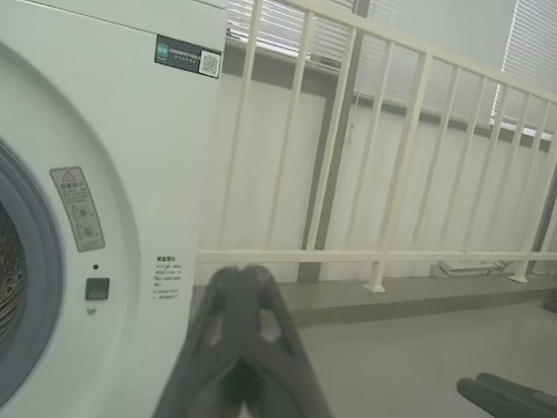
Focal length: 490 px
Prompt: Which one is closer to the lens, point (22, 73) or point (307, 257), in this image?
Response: point (22, 73)

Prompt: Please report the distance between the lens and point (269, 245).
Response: 4.9 feet

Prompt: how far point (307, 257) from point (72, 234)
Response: 3.7 feet

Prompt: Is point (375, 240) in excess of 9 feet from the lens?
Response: no

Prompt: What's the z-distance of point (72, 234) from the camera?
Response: 1.4 feet

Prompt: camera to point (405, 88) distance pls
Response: 4.8 feet

